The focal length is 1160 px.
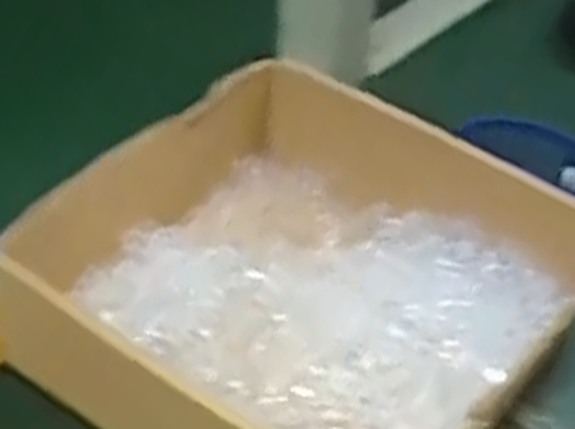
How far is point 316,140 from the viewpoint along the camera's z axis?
0.608m

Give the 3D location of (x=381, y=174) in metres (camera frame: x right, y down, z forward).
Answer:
(0.048, -0.020, 0.592)

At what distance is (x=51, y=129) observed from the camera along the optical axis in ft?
2.451

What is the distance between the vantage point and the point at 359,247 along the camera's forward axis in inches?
22.23

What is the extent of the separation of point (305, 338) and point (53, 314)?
118mm

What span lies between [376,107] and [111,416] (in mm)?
200

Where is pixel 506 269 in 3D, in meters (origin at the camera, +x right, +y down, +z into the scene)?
(0.101, 0.025, 0.535)

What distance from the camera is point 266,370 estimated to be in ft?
1.690

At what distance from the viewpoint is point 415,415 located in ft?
1.631

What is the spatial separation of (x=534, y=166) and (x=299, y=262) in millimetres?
170

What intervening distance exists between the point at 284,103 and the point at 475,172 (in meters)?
0.113

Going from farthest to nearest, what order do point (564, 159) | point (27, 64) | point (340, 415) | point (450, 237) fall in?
1. point (27, 64)
2. point (564, 159)
3. point (450, 237)
4. point (340, 415)

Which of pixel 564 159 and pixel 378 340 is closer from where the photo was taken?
pixel 378 340

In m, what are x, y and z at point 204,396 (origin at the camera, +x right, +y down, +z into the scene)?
(-0.031, 0.067, 0.428)

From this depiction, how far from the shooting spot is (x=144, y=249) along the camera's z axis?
55.2 cm

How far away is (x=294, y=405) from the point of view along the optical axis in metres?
0.494

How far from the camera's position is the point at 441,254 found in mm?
541

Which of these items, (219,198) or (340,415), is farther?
(219,198)

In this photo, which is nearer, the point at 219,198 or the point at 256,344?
the point at 256,344

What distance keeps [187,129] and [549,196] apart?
0.180m

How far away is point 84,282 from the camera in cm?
53.8

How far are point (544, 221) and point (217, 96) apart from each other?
0.170 meters

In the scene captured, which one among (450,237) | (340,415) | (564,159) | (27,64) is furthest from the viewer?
(27,64)
